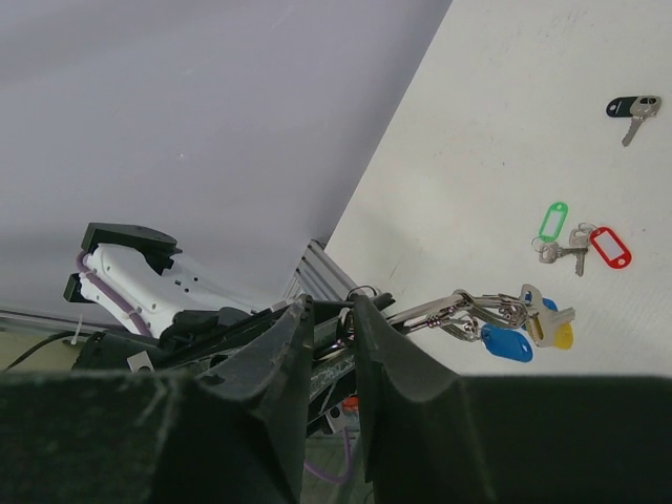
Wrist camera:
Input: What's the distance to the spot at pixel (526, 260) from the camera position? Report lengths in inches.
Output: 18.9
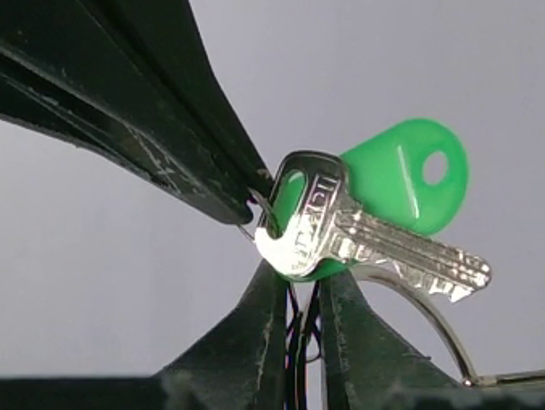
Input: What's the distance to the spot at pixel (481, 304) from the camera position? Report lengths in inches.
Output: 28.3
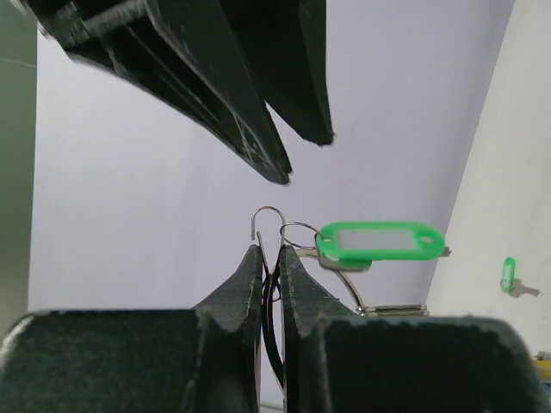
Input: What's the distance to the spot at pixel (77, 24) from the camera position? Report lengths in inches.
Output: 5.2
